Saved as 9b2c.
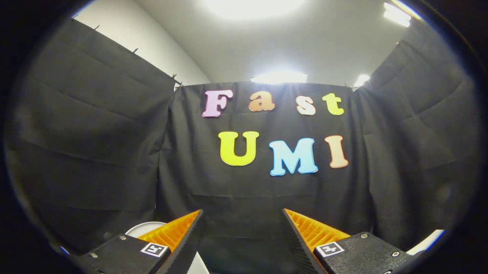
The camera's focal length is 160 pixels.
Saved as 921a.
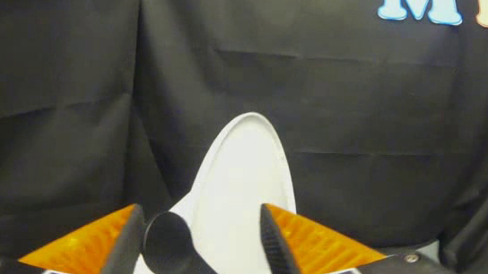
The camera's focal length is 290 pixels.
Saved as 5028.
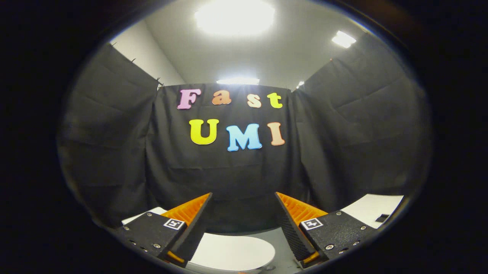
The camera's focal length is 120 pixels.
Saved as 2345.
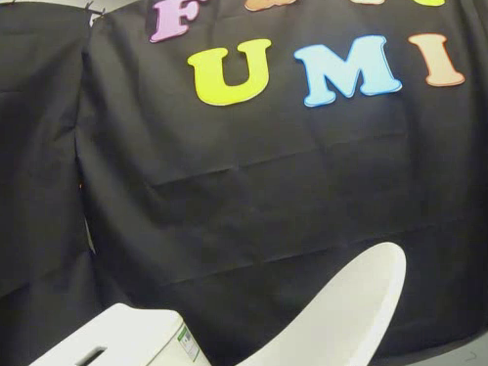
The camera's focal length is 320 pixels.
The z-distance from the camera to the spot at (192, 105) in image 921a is 3.5 feet.
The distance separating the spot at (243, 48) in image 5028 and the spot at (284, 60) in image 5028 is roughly 3.5 feet.
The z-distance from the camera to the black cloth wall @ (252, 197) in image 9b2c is 3.5 feet.
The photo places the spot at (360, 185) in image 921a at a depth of 3.6 feet.
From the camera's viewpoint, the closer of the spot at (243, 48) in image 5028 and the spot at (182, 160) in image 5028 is the spot at (182, 160) in image 5028.
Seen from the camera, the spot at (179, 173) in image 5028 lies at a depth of 3.5 feet.
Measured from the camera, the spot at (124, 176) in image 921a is 3.4 feet away.
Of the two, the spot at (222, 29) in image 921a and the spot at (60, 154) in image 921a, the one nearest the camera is the spot at (60, 154) in image 921a.
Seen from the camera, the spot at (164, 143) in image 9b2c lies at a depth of 4.2 feet.
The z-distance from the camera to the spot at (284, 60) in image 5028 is 7.8 feet.
